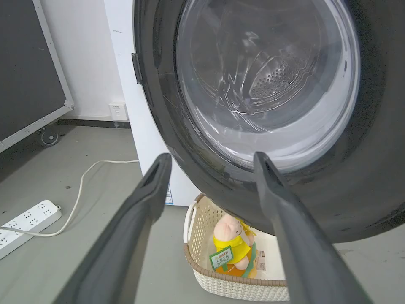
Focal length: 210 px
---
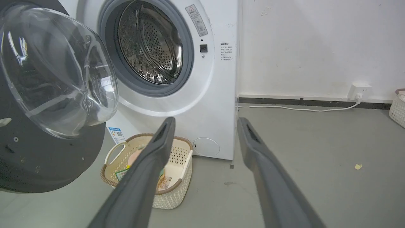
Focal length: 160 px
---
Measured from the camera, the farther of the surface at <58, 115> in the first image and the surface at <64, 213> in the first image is the surface at <58, 115> in the first image.
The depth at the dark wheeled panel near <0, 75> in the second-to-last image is 78.8 centimeters.
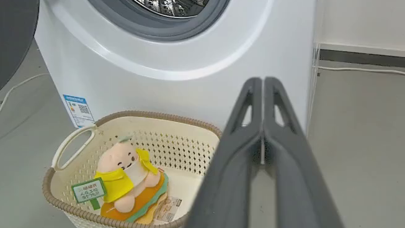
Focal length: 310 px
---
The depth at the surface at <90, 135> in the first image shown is 119.1 centimeters.
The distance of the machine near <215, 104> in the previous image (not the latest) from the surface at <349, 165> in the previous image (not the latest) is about 61.3 centimeters.
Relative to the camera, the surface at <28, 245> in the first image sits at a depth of 63.9 centimeters.
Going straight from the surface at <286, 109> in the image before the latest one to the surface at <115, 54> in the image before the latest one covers 97.5 centimeters.
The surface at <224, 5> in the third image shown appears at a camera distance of 50.3 centimeters.
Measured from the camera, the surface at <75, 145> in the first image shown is 111.4 centimeters away.
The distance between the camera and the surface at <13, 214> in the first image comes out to 74.0 centimeters.
